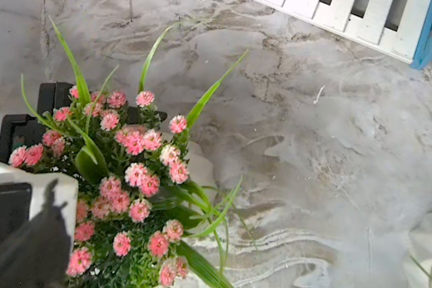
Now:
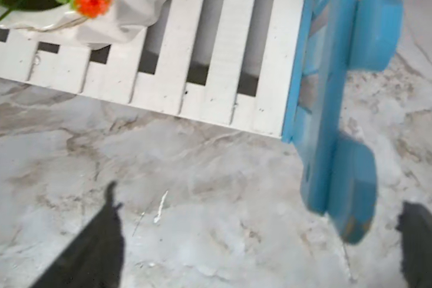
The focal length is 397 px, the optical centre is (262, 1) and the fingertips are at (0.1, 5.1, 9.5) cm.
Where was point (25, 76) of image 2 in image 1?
out of view
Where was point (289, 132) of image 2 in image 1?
[419, 58]
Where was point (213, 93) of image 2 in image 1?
[368, 23]
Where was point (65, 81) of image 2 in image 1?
out of view
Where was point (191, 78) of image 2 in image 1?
[353, 12]
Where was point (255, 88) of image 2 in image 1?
[397, 27]
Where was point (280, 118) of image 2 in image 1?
[413, 47]
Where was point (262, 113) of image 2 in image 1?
[401, 41]
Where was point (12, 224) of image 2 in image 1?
[222, 83]
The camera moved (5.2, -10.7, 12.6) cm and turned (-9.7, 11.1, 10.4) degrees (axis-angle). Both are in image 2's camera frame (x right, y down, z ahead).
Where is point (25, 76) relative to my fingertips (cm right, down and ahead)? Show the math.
In image 1: out of view, so can't triangulate
Estimated depth ≈ 24.4 cm
Right of the camera ≈ -14.6 cm
Down from the camera ≈ 4.3 cm
Offset = (right, down, depth) - fingertips = (-14.6, 4.3, 24.4) - (0.1, 5.1, 9.5) = (-14.7, -0.8, 14.9) cm
If I closed now, would that point be between the fingertips? no
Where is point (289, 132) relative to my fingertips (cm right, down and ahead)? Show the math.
In image 1: (419, 58)
Lens distortion: small
Without the rotation = (419, 58) rotated by (9.7, -11.1, -10.4) degrees = (336, -31)
Shift in y = -31 - 132 = -163 px
Pixels from centre = -31 - 1 = -32 px
Depth = (focal length × move down - pixels from centre × move ahead) / shift = (397 × (-10.7) - (-32) × 12.6) / (-163) = (-4247.9 - (-403.2)) / (-163) = -3844.7 / (-163) = 23.6 cm
Right of the camera ≈ 1.6 cm
Down from the camera ≈ 7.3 cm
Offset = (right, down, depth) - fingertips = (1.6, 7.3, 23.6) - (0.1, 5.1, 9.5) = (1.5, 2.2, 14.1) cm
If I closed now, would that point be between the fingertips? no
